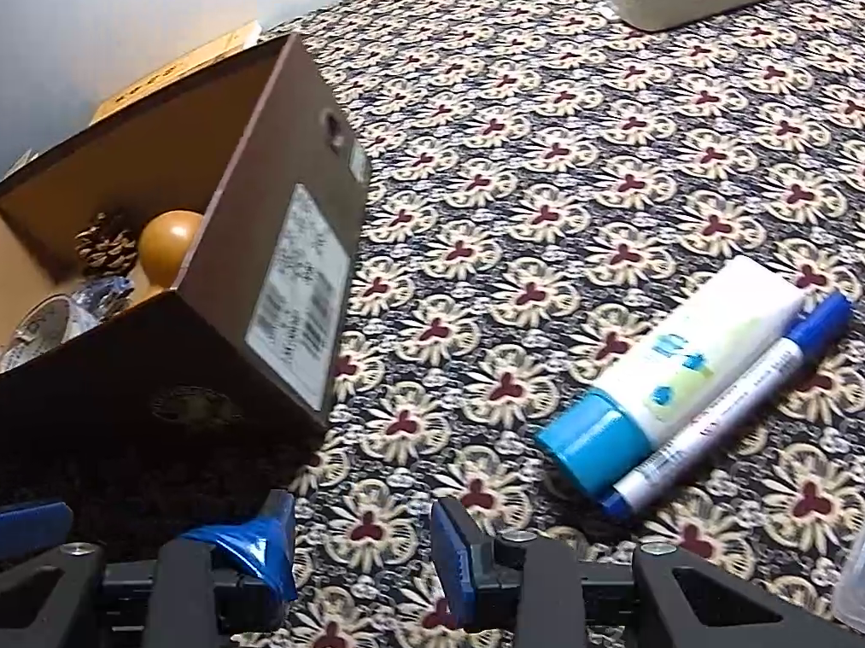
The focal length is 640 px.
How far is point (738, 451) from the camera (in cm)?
21.0
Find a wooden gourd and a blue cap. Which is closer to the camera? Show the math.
Wooden gourd: pixel (168, 243), depth ≈ 37.1 cm
Blue cap: pixel (597, 443), depth ≈ 21.6 cm
Depths: 21.6 < 37.1
Closer to the camera: blue cap
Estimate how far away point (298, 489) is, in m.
0.294
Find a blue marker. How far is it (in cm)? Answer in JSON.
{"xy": [733, 402], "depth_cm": 20.7}
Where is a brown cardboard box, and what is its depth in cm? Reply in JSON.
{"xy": [228, 326], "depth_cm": 24.7}
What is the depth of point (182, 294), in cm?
22.5
